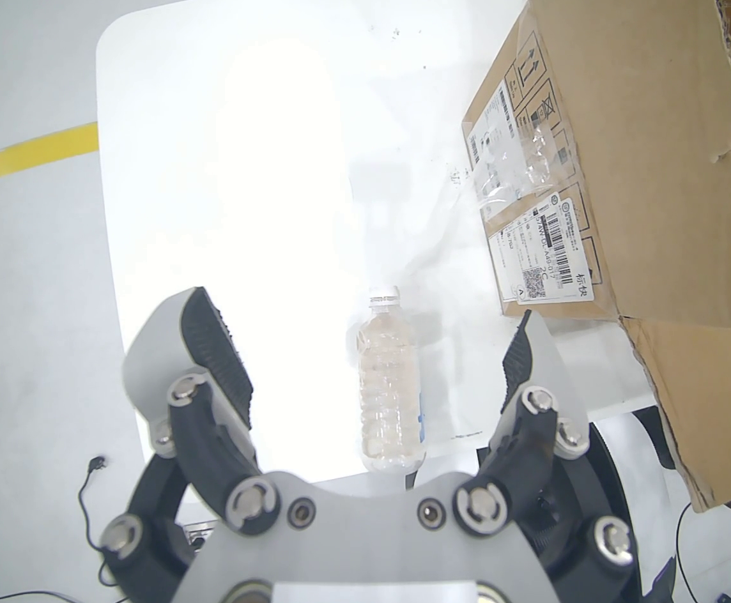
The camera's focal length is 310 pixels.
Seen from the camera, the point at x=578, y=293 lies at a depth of 21.4 centimetres.
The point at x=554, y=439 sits 7.3 centimetres from the camera.
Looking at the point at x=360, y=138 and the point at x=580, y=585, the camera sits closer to the point at x=580, y=585.
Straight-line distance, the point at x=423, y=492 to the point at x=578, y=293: 21.3 centimetres.
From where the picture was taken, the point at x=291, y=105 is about 34.6 centimetres away.
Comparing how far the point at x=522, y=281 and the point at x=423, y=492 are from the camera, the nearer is the point at x=423, y=492.
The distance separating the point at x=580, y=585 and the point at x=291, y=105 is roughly 42.8 centimetres.
